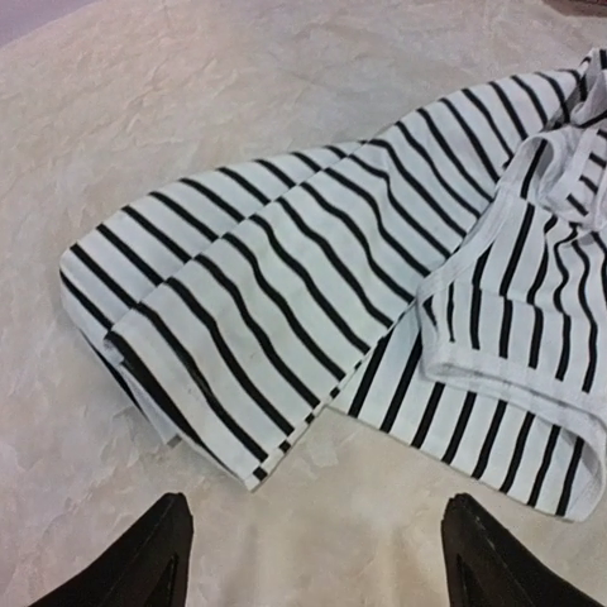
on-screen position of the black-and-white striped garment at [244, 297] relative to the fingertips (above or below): above
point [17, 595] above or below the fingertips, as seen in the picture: below
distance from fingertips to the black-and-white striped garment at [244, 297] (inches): 4.8
